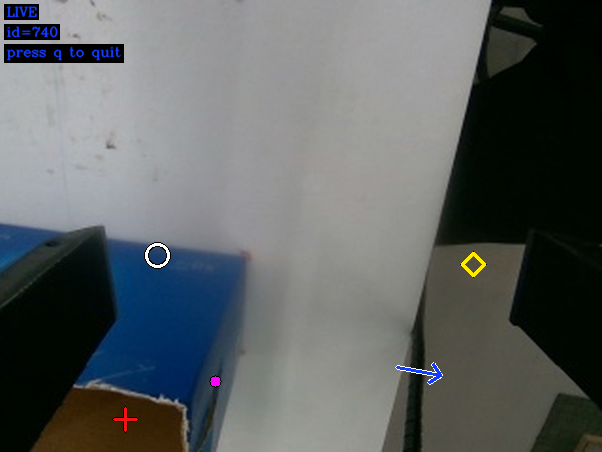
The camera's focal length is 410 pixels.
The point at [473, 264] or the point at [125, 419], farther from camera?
the point at [473, 264]
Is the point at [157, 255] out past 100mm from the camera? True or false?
true
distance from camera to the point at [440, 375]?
1114mm
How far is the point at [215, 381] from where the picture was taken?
240mm
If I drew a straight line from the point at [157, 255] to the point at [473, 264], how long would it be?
859mm
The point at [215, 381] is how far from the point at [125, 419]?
92mm
